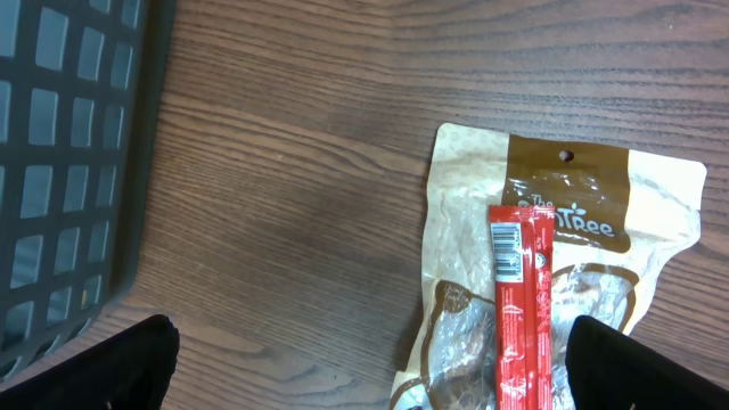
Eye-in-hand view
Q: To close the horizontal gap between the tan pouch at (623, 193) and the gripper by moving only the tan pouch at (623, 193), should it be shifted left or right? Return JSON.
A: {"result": "left"}
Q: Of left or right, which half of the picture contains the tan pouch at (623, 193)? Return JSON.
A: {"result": "right"}
